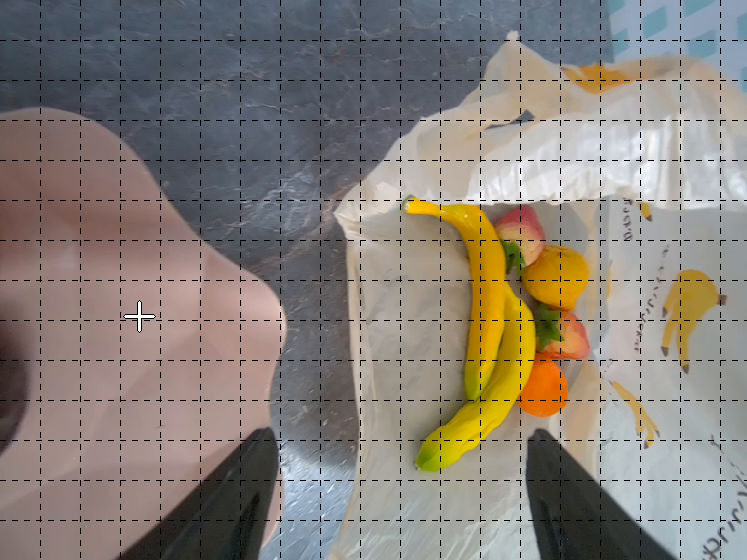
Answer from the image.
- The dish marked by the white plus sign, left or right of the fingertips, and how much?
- 5.3 in to the left
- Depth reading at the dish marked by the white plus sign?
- 6.5 in
